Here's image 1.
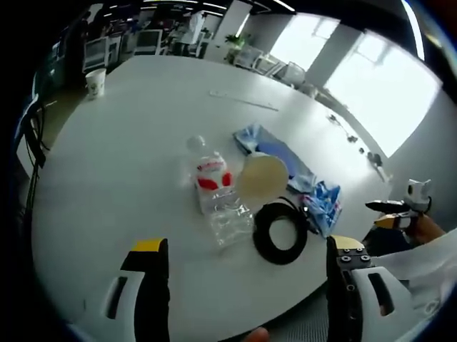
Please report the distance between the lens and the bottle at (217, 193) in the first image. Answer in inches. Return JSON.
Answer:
{"estimate_in": 7.2}
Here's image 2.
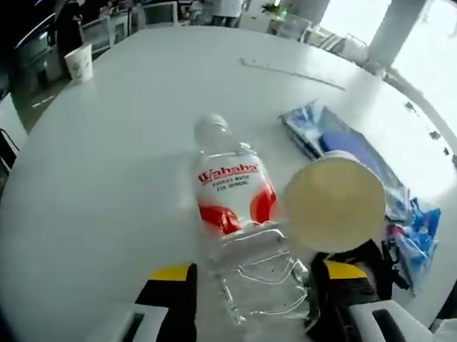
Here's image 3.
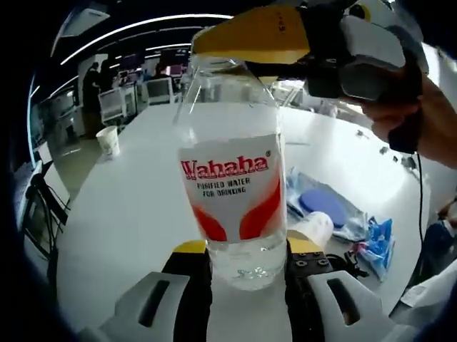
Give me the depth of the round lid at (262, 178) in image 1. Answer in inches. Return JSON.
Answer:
{"estimate_in": 8.3}
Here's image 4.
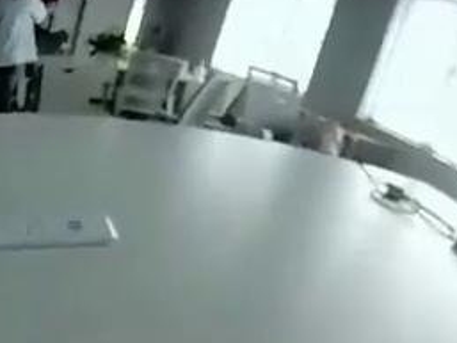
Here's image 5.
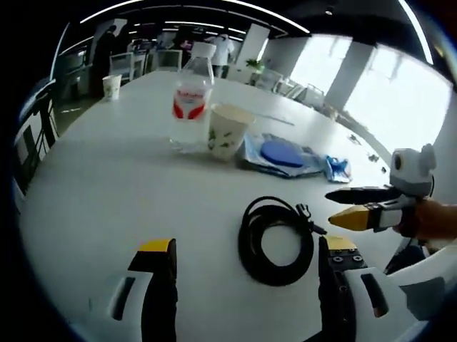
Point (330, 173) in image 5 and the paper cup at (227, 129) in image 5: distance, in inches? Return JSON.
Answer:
{"estimate_in": 10.7}
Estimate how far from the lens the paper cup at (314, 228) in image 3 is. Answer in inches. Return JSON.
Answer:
{"estimate_in": 6.4}
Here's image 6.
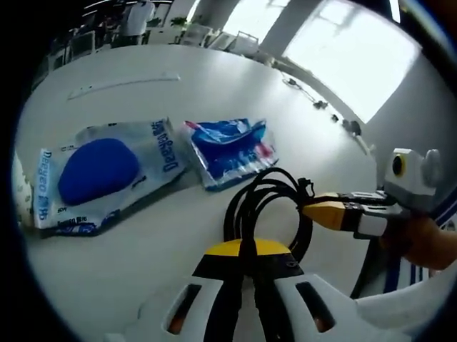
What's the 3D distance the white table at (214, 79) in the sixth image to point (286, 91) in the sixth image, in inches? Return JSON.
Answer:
{"estimate_in": 15.4}
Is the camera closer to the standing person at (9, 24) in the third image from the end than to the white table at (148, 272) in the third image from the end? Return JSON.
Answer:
{"estimate": false}
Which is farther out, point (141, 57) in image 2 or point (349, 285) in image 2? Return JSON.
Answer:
{"estimate": "point (141, 57) in image 2"}
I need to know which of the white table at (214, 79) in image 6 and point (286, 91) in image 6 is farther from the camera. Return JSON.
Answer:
{"estimate": "point (286, 91) in image 6"}
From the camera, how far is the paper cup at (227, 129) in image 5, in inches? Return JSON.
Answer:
{"estimate_in": 8.2}
